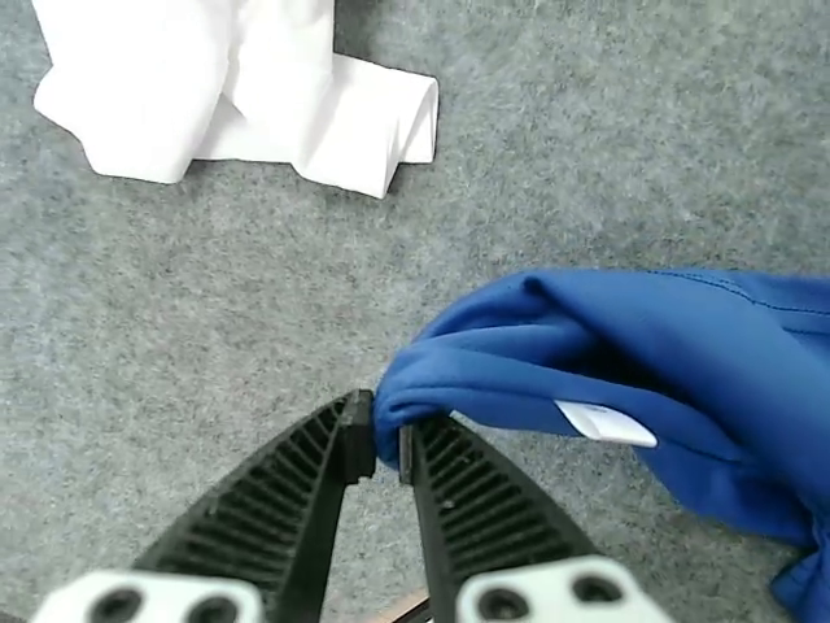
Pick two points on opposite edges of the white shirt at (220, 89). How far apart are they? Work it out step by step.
Real size ≈ 14.4 cm
Endpoints: (43, 78), (438, 104)
Size in pixels = √((438 - 43)² + (104 - 78)²) = 396 px
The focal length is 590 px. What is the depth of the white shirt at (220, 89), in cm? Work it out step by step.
Depth = focal length · real size / size in pixels = 590 · 14.4 / 396 = 21.5 cm
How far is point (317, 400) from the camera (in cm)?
22.9
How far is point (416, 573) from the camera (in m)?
0.230
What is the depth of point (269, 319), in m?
0.227
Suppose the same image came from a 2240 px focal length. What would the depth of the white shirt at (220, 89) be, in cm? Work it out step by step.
Depth = focal length · real size / size in pixels = 2240 · 14.4 / 396 = 81.5 cm
